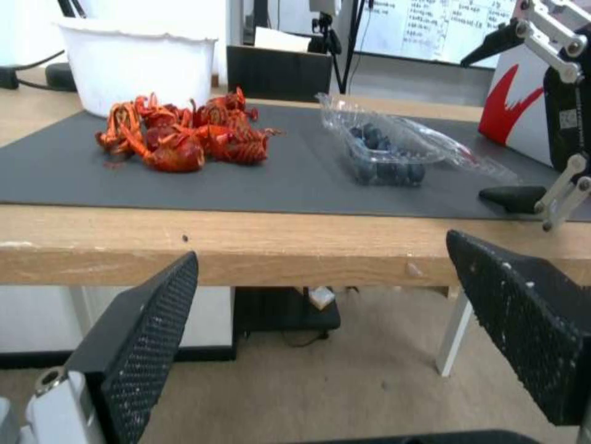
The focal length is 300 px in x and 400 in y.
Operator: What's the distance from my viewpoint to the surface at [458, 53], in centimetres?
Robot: 266.0
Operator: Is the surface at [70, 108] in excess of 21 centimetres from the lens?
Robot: Yes.
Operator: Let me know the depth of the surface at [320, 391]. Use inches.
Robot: 41.7
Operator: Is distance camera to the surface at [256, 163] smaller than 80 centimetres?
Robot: Yes.
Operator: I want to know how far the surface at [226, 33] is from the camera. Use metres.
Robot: 0.750
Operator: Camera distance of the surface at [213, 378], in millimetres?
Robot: 1065
